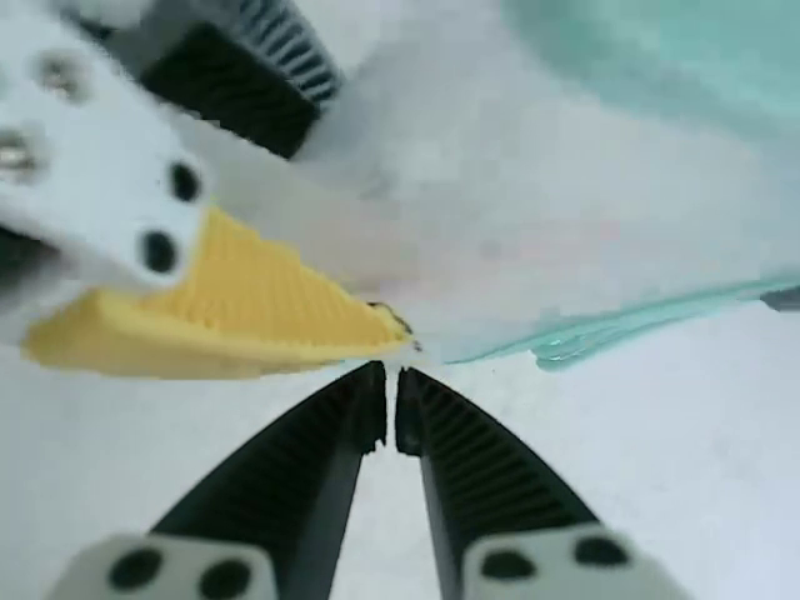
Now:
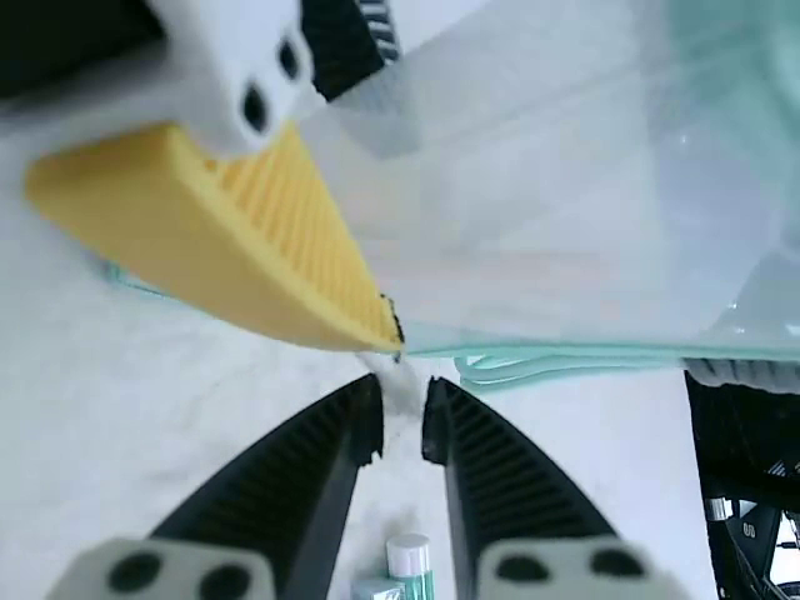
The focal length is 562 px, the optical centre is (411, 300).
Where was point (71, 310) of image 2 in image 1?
[163, 403]
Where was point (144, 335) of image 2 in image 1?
[229, 412]
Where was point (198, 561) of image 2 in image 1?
on the gripper
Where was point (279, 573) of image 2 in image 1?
on the gripper
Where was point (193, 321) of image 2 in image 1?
[270, 390]
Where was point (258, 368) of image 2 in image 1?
hidden
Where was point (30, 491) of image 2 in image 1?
hidden
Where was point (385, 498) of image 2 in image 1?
hidden
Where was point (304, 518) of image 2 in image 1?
on the gripper
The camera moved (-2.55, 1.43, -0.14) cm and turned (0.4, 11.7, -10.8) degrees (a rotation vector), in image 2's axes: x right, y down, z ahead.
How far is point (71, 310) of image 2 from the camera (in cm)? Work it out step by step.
Match in image 1: (163, 403)
Lens distortion: small
With the camera's turn undone = (163, 403) rotated by (-0.4, -11.7, 10.8) degrees = (-8, 354)
Parallax in x = -8 - 71 = -79 px
Pixels from centre = -8 - 411 = -419 px
Depth = (focal length × move right - pixels from centre × move ahead) / parallax = (562 × (-2.55) - (-419) × (-0.14)) / (-79) = (-1433.1 - 58.66) / (-79) = -1491.76 / (-79) = 18.9 cm
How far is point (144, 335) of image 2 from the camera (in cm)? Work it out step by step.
Match in image 1: (229, 412)
Lens distortion: small
With the camera's turn undone = (229, 412) rotated by (-0.4, -11.7, 10.8) degrees = (71, 376)
Parallax in x = 71 - 144 = -73 px
Pixels from centre = 71 - 411 = -340 px
Depth = (focal length × move right - pixels from centre × move ahead) / parallax = (562 × (-2.55) - (-340) × (-0.14)) / (-73) = (-1433.1 - 47.6) / (-73) = -1480.7 / (-73) = 20.3 cm
